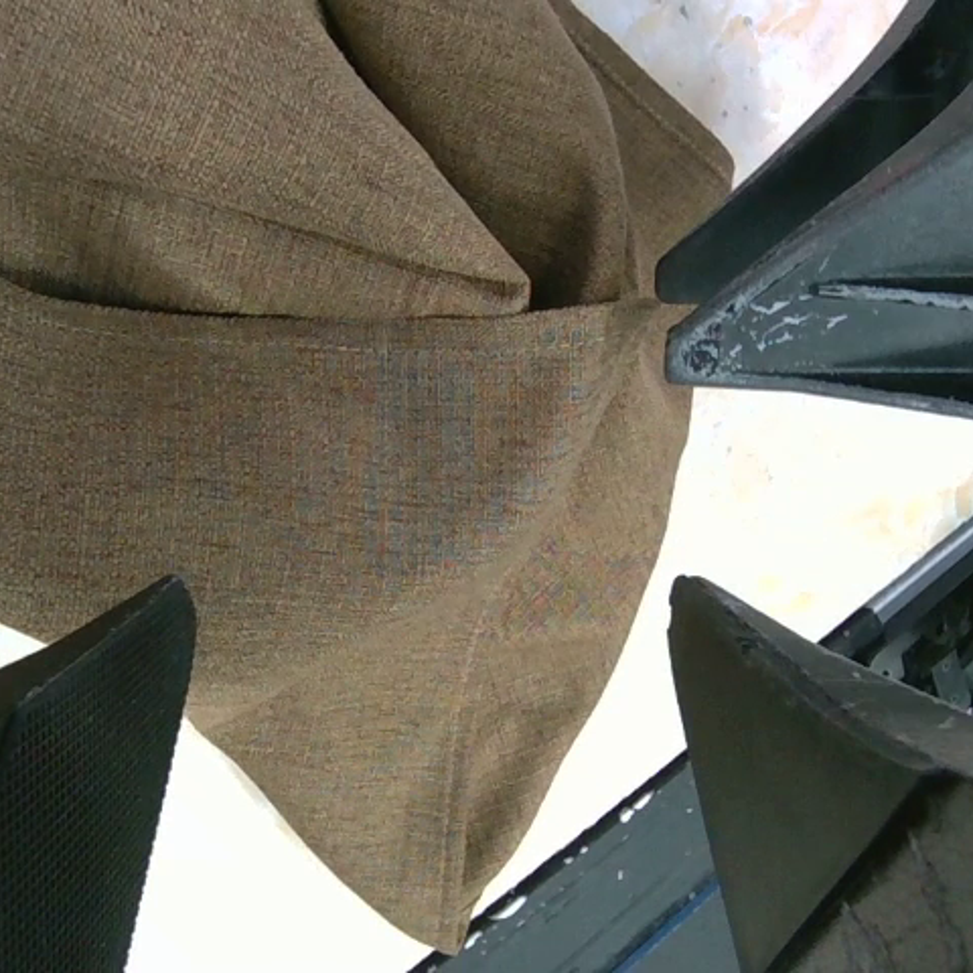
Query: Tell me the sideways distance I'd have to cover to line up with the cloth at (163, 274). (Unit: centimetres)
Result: 5.9 to the left
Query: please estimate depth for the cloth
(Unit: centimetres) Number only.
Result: 19.2
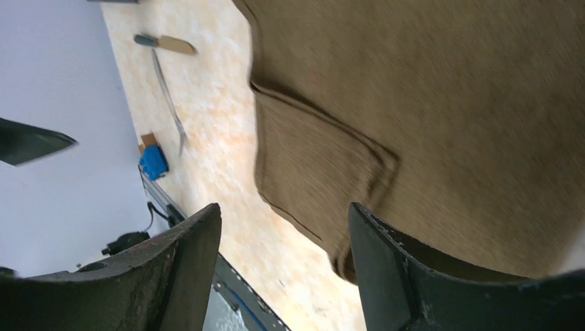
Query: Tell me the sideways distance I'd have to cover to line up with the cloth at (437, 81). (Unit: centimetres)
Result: 7.9 to the right
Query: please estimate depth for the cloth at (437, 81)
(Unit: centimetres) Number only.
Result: 15.2
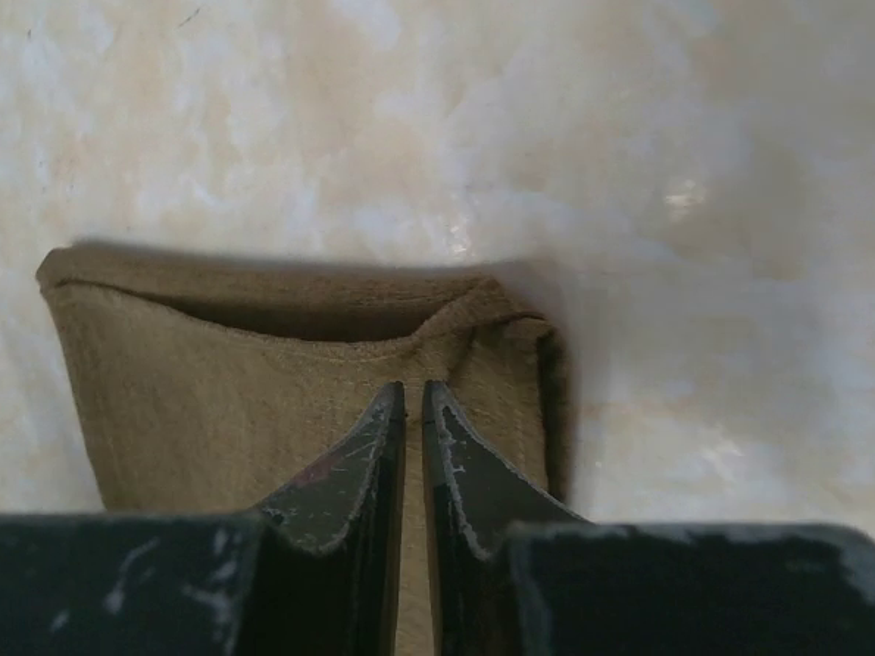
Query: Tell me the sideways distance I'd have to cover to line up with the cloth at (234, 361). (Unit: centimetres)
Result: 7.0 to the left
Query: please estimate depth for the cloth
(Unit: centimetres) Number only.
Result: 23.9
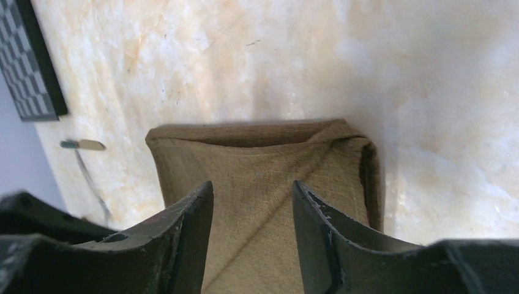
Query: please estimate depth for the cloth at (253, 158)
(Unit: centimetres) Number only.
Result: 21.0
